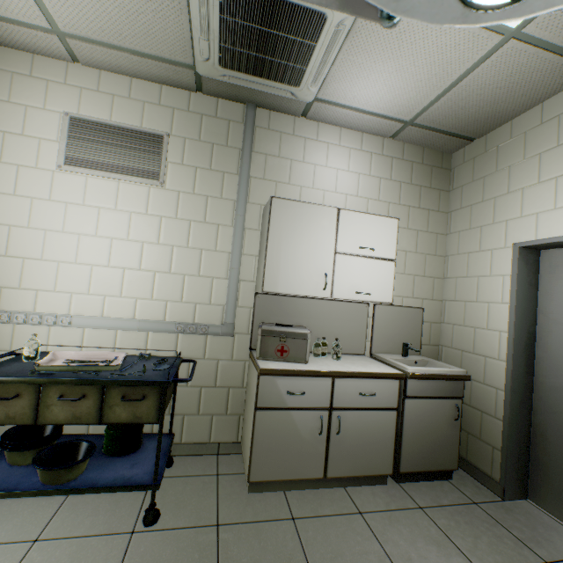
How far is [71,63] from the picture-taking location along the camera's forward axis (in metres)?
2.39

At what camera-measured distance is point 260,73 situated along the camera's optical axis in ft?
7.28

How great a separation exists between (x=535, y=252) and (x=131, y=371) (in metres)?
3.35

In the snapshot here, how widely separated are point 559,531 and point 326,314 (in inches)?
89.6

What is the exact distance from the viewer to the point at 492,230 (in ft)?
8.73

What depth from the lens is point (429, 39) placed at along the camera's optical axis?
188cm

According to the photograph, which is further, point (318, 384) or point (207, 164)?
point (207, 164)

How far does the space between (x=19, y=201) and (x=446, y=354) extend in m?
4.22

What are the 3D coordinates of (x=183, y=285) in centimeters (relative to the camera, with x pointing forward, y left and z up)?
(255, 89, -4)

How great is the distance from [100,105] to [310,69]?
1806 mm

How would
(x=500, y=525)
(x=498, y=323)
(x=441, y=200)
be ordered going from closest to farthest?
(x=500, y=525) < (x=498, y=323) < (x=441, y=200)

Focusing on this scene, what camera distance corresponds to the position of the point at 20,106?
230 cm

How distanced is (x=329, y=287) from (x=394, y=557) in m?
1.78

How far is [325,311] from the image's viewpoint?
284cm

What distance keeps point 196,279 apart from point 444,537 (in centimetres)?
263

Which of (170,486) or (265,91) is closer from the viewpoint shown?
(170,486)

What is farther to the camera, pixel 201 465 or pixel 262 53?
pixel 201 465

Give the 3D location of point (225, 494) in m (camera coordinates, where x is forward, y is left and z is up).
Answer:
(2.07, 0.41, -1.57)

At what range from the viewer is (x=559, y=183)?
215cm

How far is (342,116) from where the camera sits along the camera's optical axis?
275 cm

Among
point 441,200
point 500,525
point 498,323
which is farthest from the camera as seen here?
point 441,200

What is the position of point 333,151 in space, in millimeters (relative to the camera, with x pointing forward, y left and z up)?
(2908, -541, 1340)

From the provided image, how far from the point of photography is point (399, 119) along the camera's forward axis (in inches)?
108
